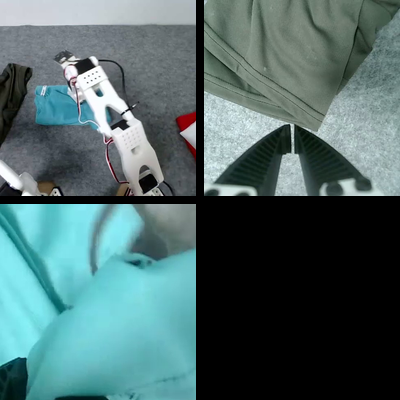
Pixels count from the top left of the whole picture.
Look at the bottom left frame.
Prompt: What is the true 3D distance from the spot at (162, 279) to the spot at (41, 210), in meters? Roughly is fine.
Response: 0.06 m

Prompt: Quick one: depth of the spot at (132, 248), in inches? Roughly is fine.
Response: 6 in

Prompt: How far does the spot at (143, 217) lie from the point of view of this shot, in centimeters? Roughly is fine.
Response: 15 cm

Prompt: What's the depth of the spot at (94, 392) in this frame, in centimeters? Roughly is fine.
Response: 12 cm

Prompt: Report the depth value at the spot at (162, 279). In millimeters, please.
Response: 114 mm

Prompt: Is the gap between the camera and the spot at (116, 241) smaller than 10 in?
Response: Yes

